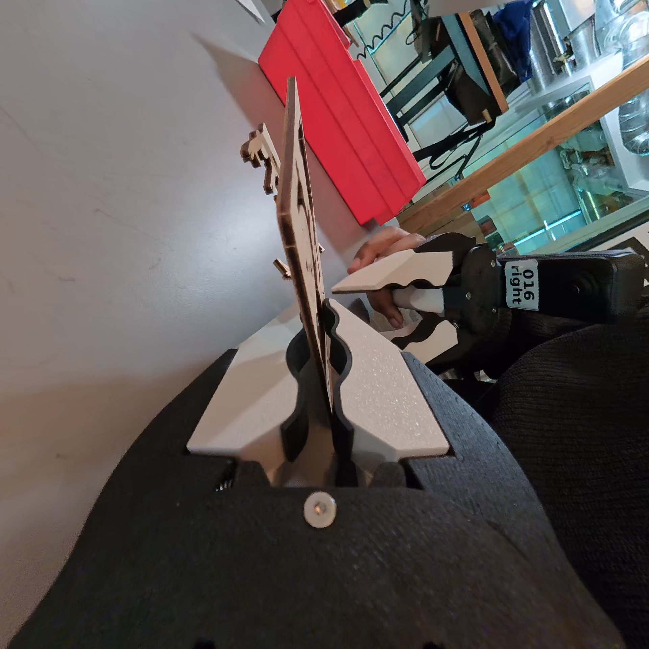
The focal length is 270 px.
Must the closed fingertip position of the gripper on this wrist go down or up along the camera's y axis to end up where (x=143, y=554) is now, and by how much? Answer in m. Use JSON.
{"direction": "down", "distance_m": 0.052}

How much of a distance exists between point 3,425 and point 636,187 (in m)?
4.917

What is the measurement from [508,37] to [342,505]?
6.673 ft

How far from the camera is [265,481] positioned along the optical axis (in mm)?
58

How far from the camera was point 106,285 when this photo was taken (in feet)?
0.389

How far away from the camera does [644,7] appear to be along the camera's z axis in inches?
101.18

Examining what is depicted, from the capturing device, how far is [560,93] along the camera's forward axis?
135.98 inches

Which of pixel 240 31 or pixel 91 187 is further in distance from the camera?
pixel 240 31

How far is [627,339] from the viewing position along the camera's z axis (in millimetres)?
257

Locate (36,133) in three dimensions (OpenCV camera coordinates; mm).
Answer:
(-130, -86, 123)

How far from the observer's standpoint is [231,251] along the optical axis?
0.187 metres

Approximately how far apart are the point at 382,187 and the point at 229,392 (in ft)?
1.288

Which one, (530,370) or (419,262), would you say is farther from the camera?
(530,370)

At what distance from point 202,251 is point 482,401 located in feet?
1.017

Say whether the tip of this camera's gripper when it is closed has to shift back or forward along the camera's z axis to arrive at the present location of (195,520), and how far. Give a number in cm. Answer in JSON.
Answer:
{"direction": "back", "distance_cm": 10.4}

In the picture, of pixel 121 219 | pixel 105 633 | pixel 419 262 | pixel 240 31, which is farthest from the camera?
pixel 240 31

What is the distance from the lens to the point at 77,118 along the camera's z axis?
0.140m

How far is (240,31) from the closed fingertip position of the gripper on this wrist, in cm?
47.5

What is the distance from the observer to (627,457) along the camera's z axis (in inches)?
8.06

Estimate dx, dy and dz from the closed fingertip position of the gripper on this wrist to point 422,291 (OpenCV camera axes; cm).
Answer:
(8.5, -1.4, 8.5)

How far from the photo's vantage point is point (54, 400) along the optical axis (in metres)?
0.092

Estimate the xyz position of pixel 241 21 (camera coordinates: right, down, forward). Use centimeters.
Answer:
(-12.4, -45.2, 40.6)

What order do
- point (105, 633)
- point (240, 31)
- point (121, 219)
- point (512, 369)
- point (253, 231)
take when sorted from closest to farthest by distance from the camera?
point (105, 633) < point (121, 219) < point (253, 231) < point (512, 369) < point (240, 31)

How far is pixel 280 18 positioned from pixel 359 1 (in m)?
3.697

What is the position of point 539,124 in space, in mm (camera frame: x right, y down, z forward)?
(3200, -2979, 4050)

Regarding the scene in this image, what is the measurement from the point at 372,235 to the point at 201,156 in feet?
1.035
